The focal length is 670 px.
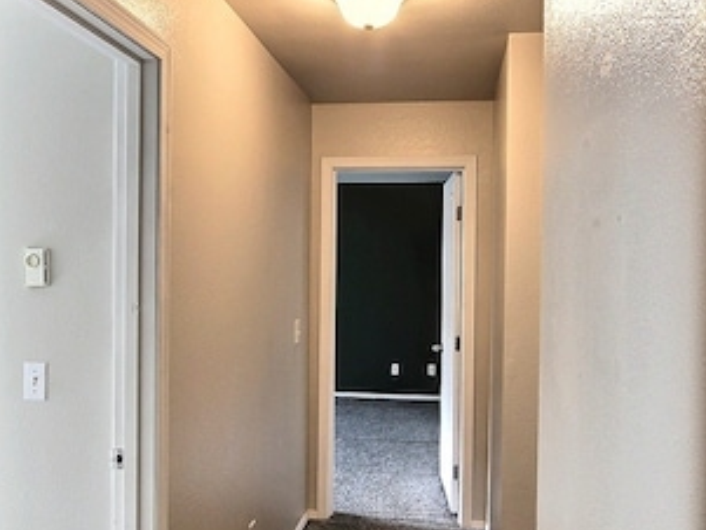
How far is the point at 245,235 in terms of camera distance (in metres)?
2.70

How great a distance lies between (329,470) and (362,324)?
341 cm

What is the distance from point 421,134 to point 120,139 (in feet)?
7.19

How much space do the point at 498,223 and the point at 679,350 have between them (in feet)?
8.43

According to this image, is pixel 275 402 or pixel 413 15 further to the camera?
pixel 275 402

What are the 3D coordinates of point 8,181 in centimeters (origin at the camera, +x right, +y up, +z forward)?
(-103, 25, 200)

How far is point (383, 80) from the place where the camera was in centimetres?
340

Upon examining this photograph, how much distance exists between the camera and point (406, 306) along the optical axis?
720 centimetres

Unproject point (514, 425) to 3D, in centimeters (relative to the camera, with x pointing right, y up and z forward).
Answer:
(65, -65, 271)

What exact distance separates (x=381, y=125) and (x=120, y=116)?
2.14 m

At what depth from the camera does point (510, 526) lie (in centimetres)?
268

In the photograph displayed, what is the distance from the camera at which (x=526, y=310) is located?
270 centimetres

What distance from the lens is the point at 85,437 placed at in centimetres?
194

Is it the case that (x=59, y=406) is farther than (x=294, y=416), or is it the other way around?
(x=294, y=416)

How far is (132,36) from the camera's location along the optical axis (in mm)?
1672

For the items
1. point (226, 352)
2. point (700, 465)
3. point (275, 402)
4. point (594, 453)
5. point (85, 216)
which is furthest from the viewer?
point (275, 402)

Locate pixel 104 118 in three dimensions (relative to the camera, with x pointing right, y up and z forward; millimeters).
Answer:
(-712, 420, 1912)

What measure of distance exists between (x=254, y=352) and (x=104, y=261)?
1019mm

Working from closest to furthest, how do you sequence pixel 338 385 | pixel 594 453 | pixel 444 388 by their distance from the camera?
pixel 594 453
pixel 444 388
pixel 338 385

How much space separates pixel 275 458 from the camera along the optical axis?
3.18m

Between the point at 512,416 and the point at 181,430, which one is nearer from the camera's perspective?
the point at 181,430

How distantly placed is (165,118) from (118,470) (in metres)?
1.00

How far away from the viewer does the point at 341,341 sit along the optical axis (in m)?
7.32
